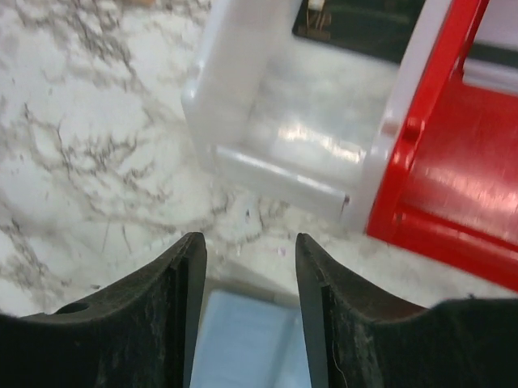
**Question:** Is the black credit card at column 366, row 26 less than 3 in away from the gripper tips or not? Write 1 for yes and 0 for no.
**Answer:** 0

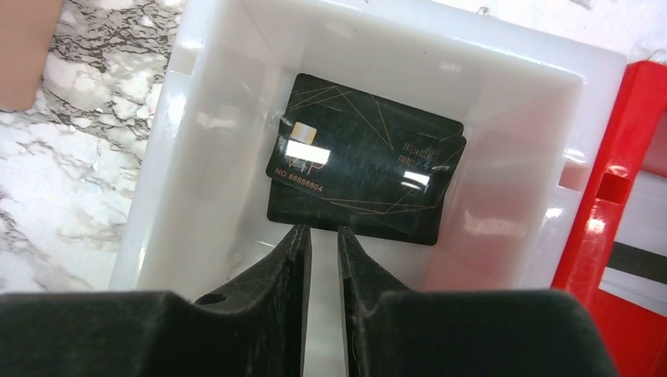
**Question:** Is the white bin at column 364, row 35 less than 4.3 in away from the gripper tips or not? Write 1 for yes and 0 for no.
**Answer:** 1

